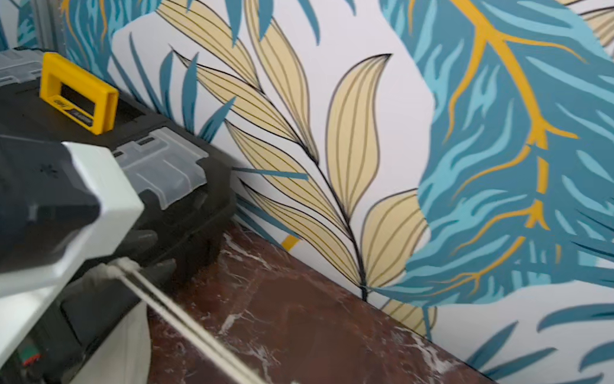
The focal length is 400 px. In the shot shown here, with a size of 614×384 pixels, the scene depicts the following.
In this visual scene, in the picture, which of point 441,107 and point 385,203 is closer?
point 441,107

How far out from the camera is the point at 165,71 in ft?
2.073

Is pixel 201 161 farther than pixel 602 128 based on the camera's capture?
Yes

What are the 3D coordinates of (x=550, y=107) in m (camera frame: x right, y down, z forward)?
(0.253, -0.082, 0.422)

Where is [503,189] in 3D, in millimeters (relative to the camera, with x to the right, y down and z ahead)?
(232, -3, 478)

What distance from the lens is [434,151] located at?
1.626 ft

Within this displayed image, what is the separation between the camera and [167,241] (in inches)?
18.37

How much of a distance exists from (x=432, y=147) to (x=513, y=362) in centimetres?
32.0

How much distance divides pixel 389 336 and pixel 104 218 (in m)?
0.532

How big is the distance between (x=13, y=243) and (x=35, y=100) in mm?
493

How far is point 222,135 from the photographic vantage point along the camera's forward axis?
2.089 ft

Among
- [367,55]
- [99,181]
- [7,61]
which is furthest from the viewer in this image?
[7,61]

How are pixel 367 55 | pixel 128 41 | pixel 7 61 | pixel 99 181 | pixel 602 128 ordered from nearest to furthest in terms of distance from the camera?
pixel 99 181 < pixel 602 128 < pixel 367 55 < pixel 7 61 < pixel 128 41

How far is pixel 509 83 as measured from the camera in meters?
0.429

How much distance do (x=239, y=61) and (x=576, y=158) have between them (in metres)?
0.428

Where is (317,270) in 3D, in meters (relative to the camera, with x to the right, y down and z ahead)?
(0.017, 0.121, 0.662)

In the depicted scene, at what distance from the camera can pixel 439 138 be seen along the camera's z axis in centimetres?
48.6

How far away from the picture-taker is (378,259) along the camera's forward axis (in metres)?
0.601

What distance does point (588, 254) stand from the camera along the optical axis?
466 mm

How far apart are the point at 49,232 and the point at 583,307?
572 millimetres

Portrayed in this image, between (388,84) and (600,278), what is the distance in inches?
12.83

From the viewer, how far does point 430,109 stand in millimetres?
476

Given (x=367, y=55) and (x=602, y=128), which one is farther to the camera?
(x=367, y=55)
